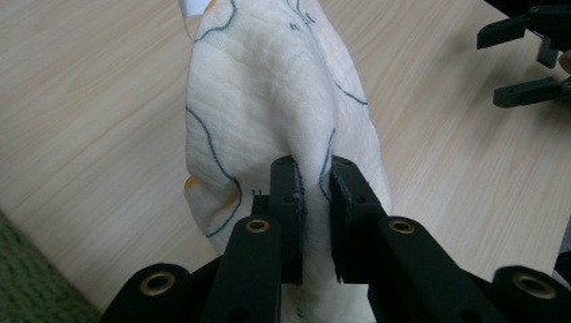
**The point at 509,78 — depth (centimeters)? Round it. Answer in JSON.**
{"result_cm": 33}

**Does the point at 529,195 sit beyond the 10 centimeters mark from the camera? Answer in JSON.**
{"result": true}

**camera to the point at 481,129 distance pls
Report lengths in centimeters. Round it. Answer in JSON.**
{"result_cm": 30}

